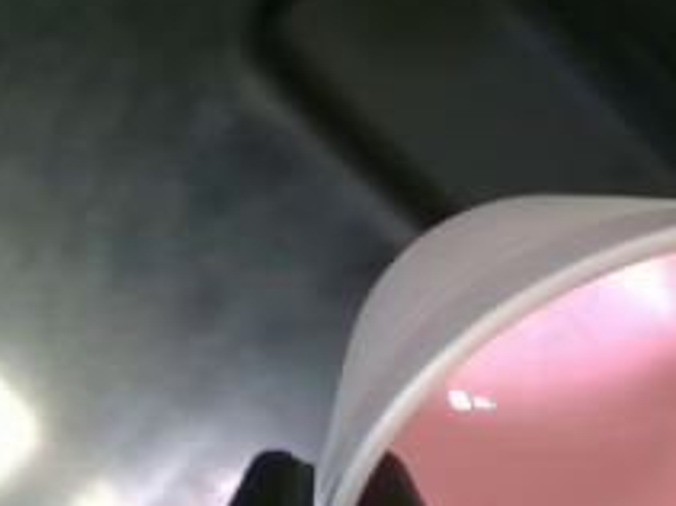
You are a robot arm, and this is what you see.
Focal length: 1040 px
Q1. Judge whether the point at (177, 100) lies more than 20 centimeters away from the camera. Format: JSON
A1. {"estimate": true}

Q2. Of the point at (341, 56) and the point at (648, 465), which one is farther from the camera? Format: JSON
A2. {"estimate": "point at (341, 56)"}

Q3. dist the point at (331, 129) to the point at (648, 465), in centimeters? Format: JSON
A3. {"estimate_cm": 19.1}

Q4. what is distance between the point at (177, 100) and the point at (113, 152)
In centimeters, please. Format: JSON
A4. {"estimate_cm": 2.6}

Q5. Now find how far the point at (8, 382) is from the point at (341, 56). In centimeters, please. Format: JSON
A5. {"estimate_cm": 14.6}

Q6. What is the distance between the camera and the point at (8, 382), in centimeters? Format: JSON
A6. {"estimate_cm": 31.8}

